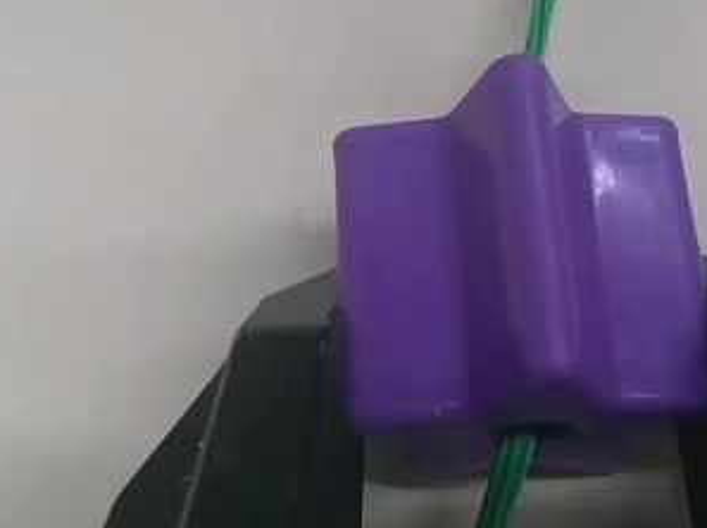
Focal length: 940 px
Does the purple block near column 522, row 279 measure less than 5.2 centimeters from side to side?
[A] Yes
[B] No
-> A
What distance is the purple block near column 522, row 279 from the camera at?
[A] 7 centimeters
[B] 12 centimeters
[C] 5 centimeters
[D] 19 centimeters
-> A
